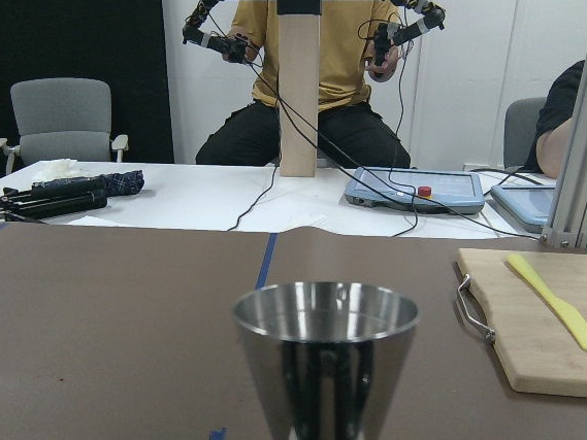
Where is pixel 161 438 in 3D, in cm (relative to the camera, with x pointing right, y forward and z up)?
(-9.5, 34.2, -15.8)

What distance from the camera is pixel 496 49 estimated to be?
2.345m

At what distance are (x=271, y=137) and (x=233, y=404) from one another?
1.195m

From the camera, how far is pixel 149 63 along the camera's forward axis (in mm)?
2307

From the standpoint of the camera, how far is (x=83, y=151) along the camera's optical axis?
2.263 meters

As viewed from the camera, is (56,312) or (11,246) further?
(11,246)

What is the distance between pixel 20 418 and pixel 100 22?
7.471ft

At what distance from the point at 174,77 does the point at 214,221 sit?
1660 millimetres

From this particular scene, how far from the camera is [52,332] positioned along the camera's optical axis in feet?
1.507

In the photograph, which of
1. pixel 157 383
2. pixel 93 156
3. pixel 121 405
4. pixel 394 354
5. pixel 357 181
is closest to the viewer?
pixel 394 354

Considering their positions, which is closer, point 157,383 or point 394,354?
point 394,354

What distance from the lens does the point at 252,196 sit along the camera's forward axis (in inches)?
44.45

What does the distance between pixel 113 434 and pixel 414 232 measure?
2.330ft

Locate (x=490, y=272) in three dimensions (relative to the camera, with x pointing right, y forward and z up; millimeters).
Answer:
(220, 538, -59)

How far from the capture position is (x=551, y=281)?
52.0cm

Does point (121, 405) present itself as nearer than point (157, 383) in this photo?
Yes

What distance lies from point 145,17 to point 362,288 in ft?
7.716

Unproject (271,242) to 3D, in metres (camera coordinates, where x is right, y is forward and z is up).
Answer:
(-0.029, 0.650, -0.031)

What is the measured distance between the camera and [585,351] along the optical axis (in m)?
0.409

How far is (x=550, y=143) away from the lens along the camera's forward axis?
1.268m

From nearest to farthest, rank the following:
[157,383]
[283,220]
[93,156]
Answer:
[157,383]
[283,220]
[93,156]

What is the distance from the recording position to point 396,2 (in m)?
1.156

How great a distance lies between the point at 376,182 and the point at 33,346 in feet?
2.751
